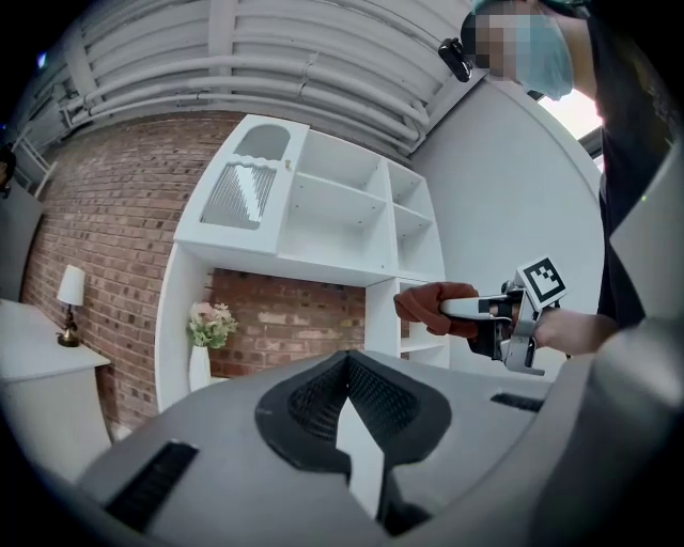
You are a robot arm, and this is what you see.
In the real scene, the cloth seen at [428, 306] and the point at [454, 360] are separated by 96.1 centimetres, point to point.
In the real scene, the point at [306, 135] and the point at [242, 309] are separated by 79.7 centimetres, point to point.
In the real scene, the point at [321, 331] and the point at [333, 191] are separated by 61.1 centimetres, point to point.
